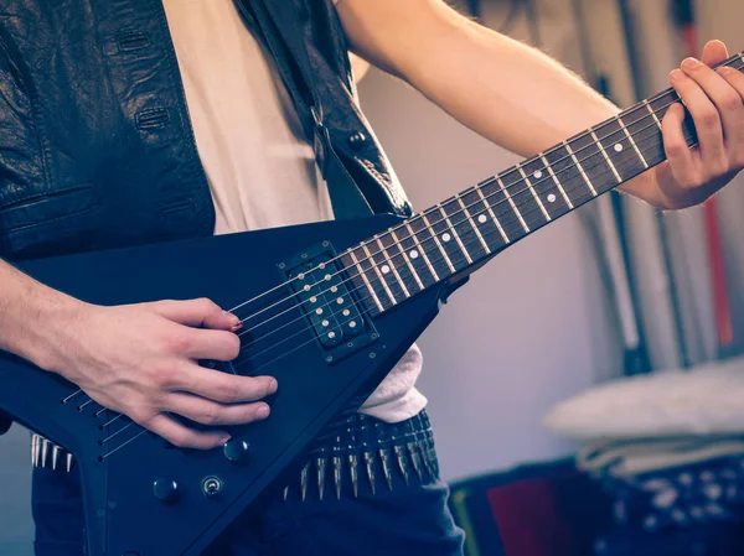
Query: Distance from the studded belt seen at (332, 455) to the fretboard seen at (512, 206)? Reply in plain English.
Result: My estimate is 0.233 m.
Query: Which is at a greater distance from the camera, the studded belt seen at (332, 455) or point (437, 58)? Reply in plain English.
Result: The more distant is point (437, 58).
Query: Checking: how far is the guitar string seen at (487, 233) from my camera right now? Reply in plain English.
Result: Its depth is about 0.892 m.
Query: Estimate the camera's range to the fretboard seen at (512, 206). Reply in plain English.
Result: I'd estimate 0.895 m.
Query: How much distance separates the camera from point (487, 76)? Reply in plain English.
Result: Roughly 1.013 m.
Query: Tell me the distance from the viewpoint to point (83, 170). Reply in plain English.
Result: Close to 0.909 m.
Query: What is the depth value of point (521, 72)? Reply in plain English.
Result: Its depth is about 1.014 m.
